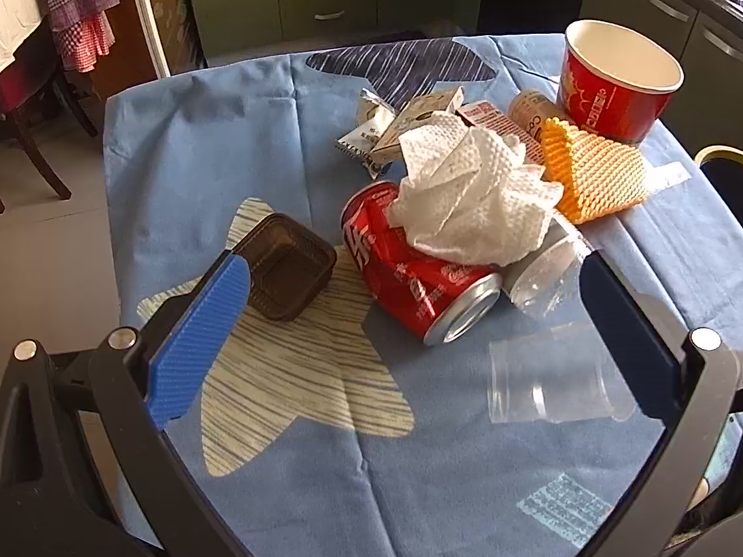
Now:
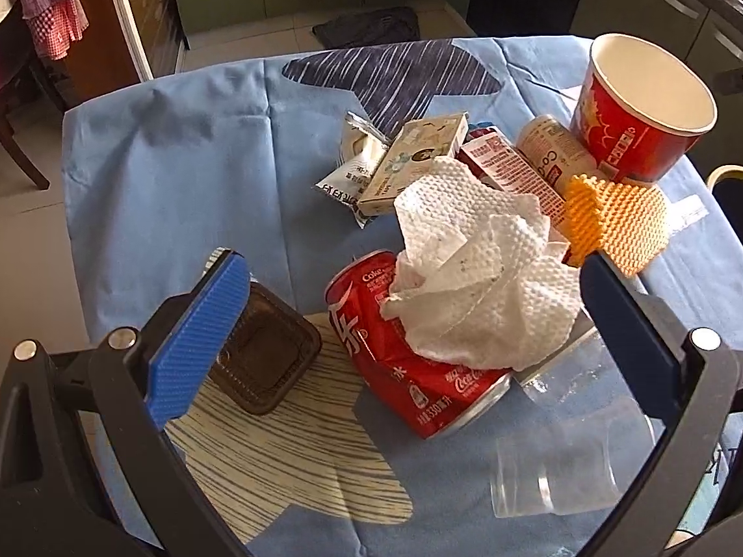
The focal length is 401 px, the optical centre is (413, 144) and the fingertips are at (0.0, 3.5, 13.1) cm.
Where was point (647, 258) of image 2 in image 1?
[626, 202]
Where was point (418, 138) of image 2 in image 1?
[422, 106]
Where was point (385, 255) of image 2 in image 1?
[392, 184]
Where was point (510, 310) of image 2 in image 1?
[493, 213]
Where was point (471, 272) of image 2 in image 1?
[457, 171]
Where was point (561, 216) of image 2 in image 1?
[542, 159]
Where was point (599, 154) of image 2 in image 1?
[579, 119]
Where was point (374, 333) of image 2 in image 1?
[381, 242]
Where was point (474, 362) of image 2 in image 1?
[464, 258]
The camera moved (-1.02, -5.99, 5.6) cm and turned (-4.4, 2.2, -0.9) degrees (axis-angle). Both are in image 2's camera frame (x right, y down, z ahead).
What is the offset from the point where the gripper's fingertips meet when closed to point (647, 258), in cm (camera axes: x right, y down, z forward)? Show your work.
Match in image 1: (626, 202)
Lens distortion: too large to triangulate
Depth ≈ 25.2 cm
Right of the camera ≈ 17.4 cm
Down from the camera ≈ 8.5 cm
Offset = (right, down, depth) − fingertips = (17.4, 8.5, 25.2) − (0.0, 3.5, 13.1) = (17.4, 5.0, 12.1) cm
Is that point where the fingertips would close? no
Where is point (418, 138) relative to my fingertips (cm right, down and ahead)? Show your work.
Match in image 1: (422, 106)
Lens distortion: small
Corrected for the turn = (422, 106) rotated by (4.4, -2.2, 0.9) degrees = (407, 75)
Shift in y = 75 − 138 = -63 px
Pixels from centre = 75 − 144 = -69 px
Depth = (focal length × move down − pixels from centre × move ahead) ÷ shift = (401 × (-5.99) − (-69) × 5.6) ÷ (-63) = (-2401.99 − (-386.4)) ÷ (-63) = -2015.59 ÷ (-63) = 32.0 cm
Right of the camera = (x − centre x) × depth ÷ focal length = (418 − 413) × 32.0 ÷ 401 = 0.4 cm
Down from the camera = (y − centre y) × depth ÷ focal length = (138 − 144) × 32.0 ÷ 401 = -0.5 cm
Offset = (right, down, depth) − fingertips = (0.4, -0.5, 32.0) − (0.0, 3.5, 13.1) = (0.4, -4.0, 18.9) cm
Is that point where the fingertips would close? no
